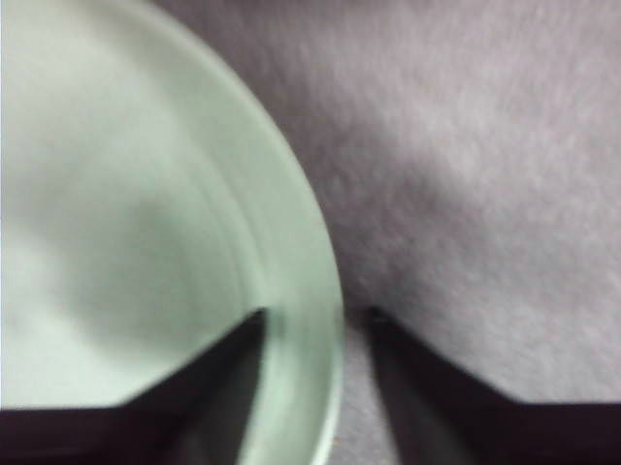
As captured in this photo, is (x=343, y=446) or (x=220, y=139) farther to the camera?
(x=343, y=446)

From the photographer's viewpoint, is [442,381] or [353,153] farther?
[353,153]

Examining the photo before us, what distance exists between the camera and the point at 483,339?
0.15m

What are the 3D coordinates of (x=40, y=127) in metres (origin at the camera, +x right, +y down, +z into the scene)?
(-0.088, -0.034, 0.141)

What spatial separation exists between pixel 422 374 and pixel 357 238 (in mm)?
62

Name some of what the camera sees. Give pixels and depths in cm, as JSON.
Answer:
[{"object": "plate", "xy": [116, 214], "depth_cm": 14.2}]

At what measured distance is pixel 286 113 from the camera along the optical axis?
0.471 ft

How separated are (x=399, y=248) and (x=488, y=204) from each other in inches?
1.26

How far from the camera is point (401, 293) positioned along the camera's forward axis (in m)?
0.15

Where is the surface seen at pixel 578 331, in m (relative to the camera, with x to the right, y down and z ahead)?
(0.086, 0.033, 0.146)

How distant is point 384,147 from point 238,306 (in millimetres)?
70

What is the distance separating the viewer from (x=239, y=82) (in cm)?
12.2

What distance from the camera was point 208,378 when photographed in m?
0.09

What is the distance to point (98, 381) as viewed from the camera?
0.479 feet

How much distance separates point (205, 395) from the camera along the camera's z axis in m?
0.08

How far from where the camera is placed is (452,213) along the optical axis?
0.14 meters
